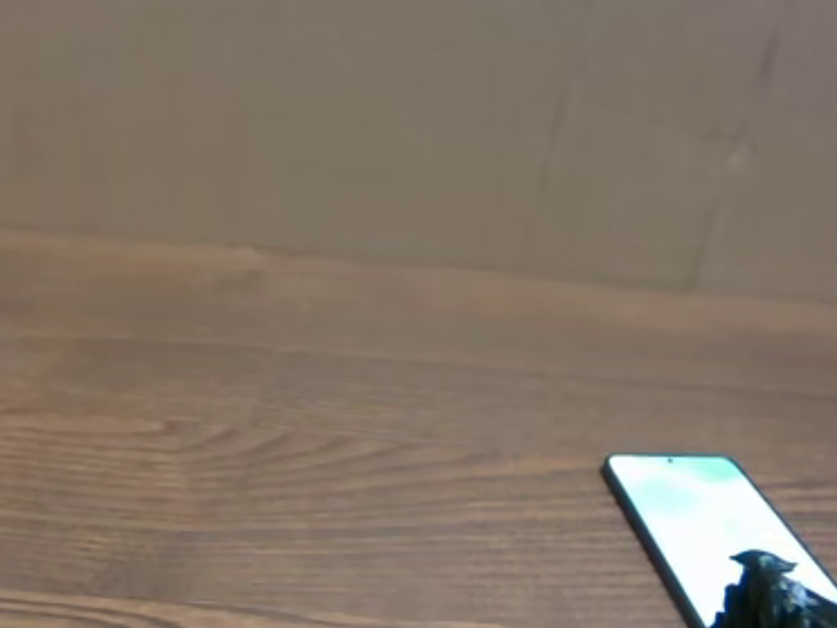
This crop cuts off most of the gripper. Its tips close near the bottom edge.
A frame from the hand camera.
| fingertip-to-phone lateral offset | Right by 19 cm |
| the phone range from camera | 36 cm |
